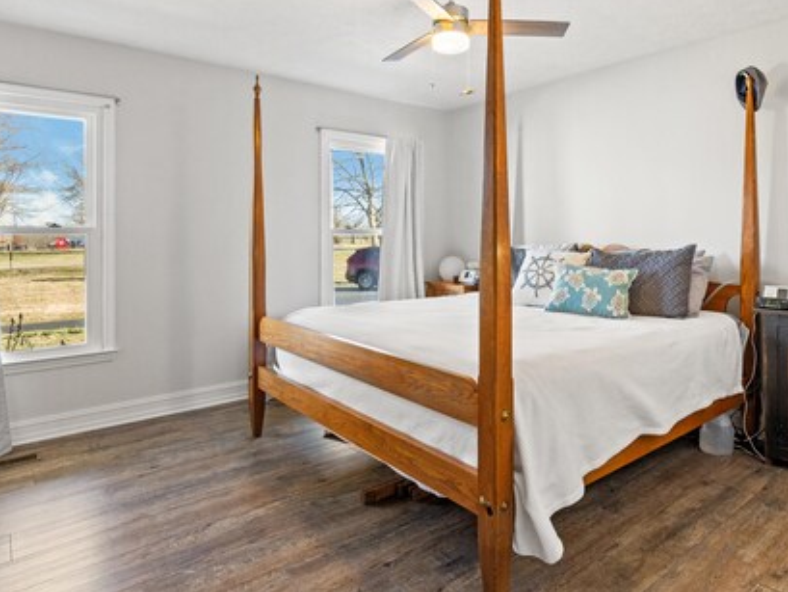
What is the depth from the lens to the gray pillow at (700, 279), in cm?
319.7
